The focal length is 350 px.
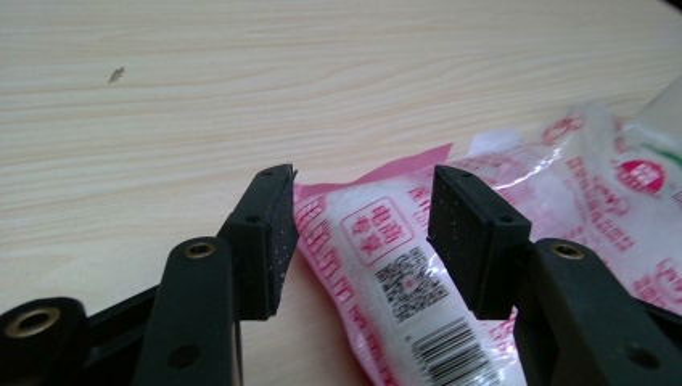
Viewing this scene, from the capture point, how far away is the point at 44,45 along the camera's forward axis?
0.724 ft

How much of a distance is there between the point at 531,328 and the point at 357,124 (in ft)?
0.591

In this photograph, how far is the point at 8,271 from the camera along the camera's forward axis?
0.466 feet

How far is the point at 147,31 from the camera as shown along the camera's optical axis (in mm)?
248

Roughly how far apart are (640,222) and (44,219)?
269 mm

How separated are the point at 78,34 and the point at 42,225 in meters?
0.151

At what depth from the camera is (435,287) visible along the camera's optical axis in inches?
4.96

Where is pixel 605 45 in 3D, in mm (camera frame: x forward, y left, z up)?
(382, -292, 163)

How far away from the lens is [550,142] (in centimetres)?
16.0

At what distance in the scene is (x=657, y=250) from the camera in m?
0.151

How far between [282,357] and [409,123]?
169mm

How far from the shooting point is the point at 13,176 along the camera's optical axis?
166 mm

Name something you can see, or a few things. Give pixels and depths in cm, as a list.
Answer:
- plastic bag (386, 266): 13.5 cm

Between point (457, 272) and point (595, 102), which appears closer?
point (457, 272)

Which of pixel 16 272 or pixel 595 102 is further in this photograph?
pixel 595 102

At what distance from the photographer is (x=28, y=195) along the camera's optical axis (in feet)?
0.531

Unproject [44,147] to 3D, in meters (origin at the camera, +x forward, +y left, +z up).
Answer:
(0.178, 0.153, 0.024)

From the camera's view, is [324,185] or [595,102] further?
[595,102]
